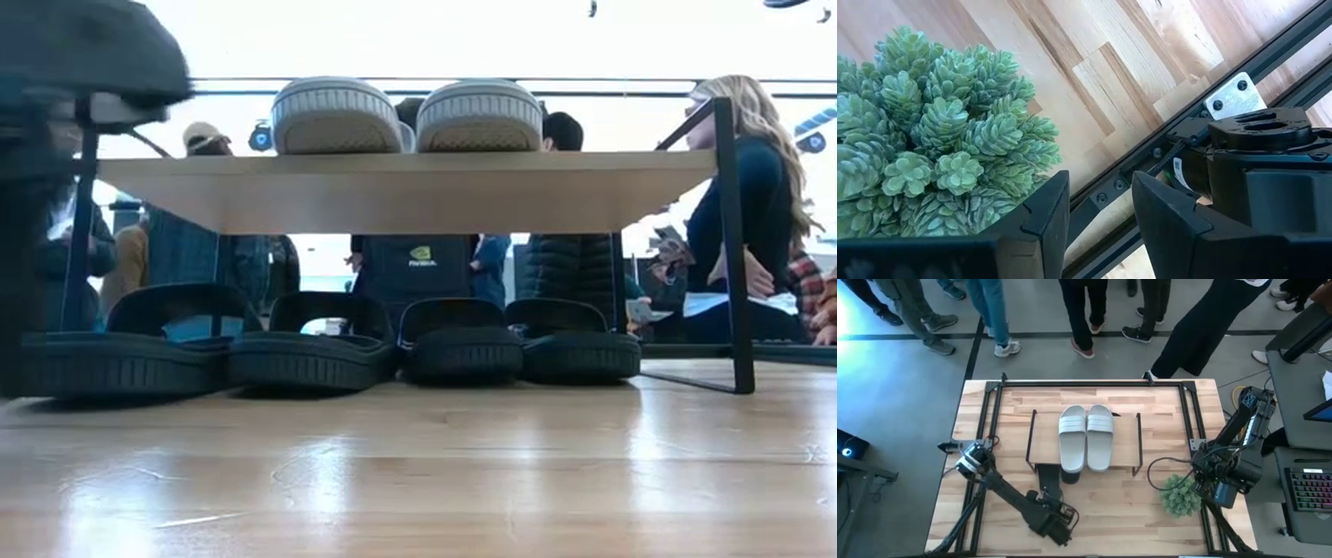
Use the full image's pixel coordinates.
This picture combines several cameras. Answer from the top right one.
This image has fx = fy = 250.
Robot, is the plant @ [938, 132] under 0.2 m from your finger tips? (Y/N) -> Y
